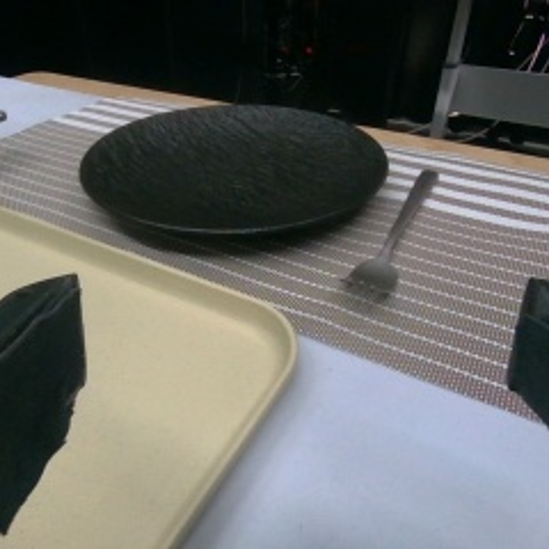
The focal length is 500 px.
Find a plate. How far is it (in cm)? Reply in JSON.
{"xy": [232, 168], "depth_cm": 36.1}
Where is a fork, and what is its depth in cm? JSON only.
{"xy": [374, 280], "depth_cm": 26.3}
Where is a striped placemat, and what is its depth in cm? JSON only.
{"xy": [490, 236], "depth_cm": 29.8}
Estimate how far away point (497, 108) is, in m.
1.55
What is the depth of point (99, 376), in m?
0.21
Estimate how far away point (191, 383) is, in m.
0.21
